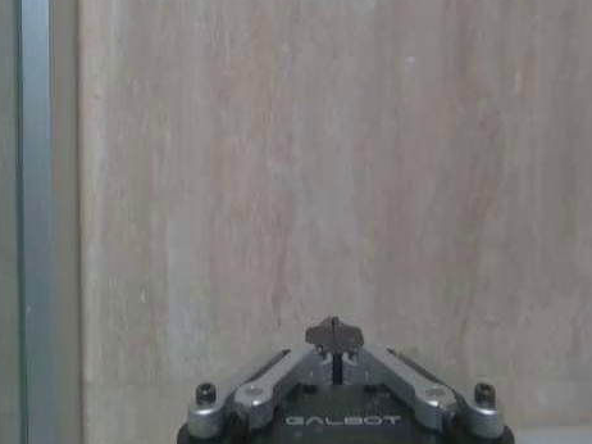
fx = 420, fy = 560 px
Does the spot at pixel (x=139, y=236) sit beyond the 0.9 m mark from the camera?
no
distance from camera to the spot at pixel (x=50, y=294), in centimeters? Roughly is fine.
~35 cm
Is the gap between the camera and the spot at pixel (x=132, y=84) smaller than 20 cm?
no
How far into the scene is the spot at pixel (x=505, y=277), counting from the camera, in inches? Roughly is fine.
~15 in
